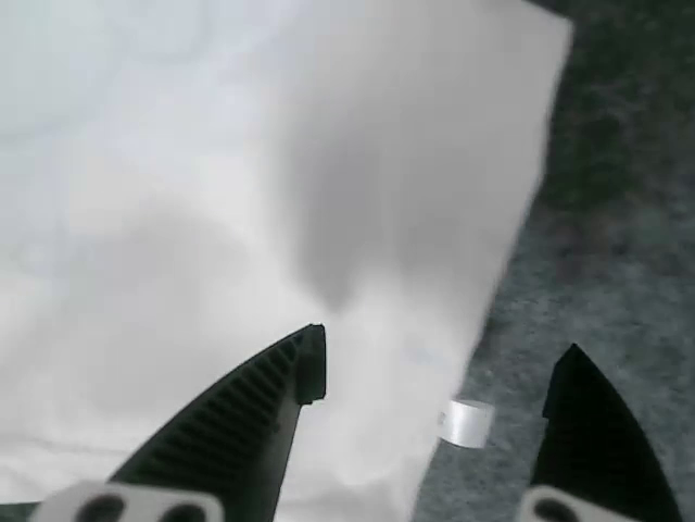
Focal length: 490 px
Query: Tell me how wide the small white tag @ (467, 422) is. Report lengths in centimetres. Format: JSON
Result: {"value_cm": 1.5}
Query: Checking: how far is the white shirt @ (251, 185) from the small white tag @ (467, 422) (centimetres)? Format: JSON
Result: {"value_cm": 9.9}
